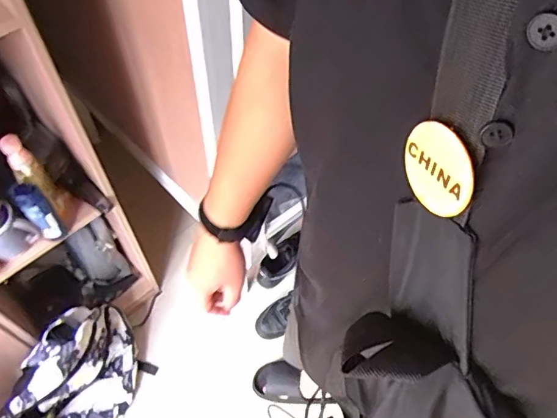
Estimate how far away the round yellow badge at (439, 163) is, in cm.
21.5
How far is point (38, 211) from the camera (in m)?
0.930
